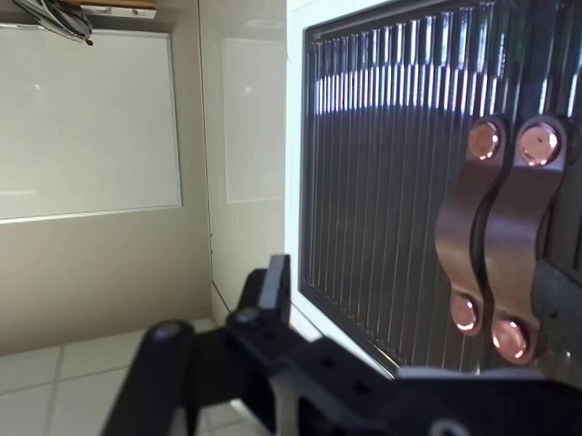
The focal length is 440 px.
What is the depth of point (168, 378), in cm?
9.0
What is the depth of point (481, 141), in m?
0.175
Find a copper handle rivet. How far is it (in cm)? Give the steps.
Pixel: (484, 135)
Endpoints: (483, 122), (483, 159)
Span in the image = 159 − 122 = 37 px
Real span ≈ 1.4 cm
Distance = focal length × real span ÷ span in the image = 440 × 1.4 ÷ 37 = 16.6 cm
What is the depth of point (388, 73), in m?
0.235
